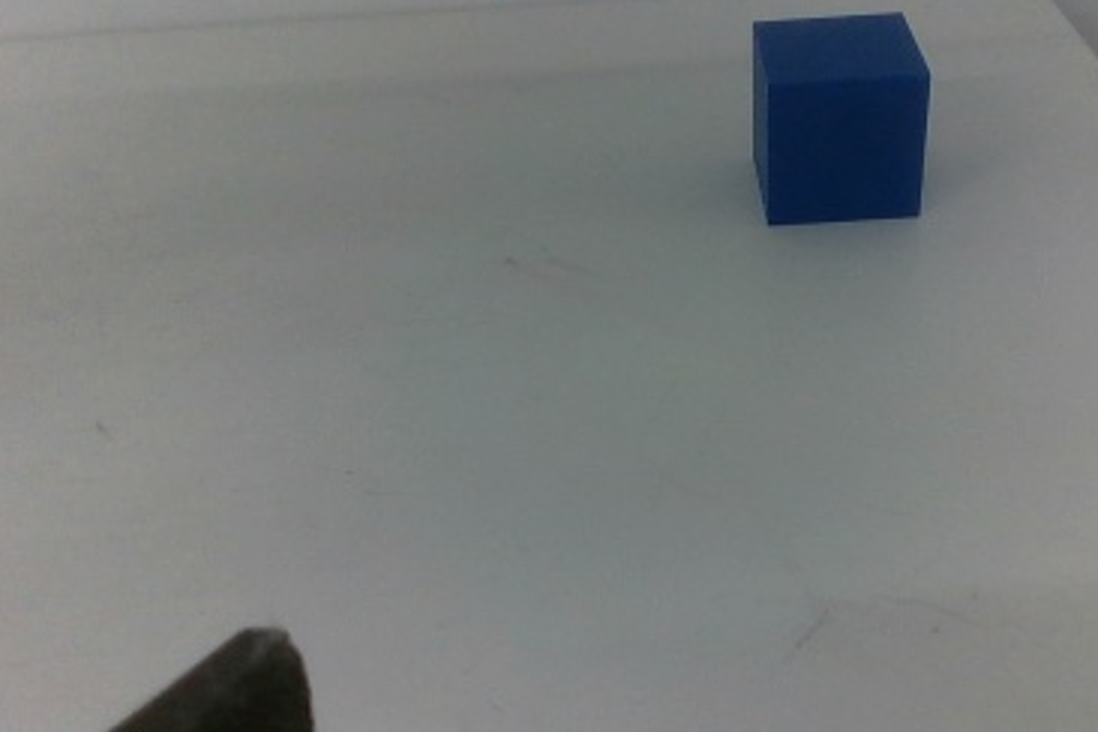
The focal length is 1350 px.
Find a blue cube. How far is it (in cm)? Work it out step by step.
Pixel: (841, 76)
Edge pixels: (836, 19), (847, 220)
Span in the image = √((847 − 836)² + (220 − 19)²) = 201 px
Physical span ≈ 6.9 cm
Depth = focal length × physical span / span in the image = 1350 × 6.9 / 201 = 46.3 cm
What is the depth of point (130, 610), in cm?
32.1
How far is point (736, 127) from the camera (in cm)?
51.1
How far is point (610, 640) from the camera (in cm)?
30.4
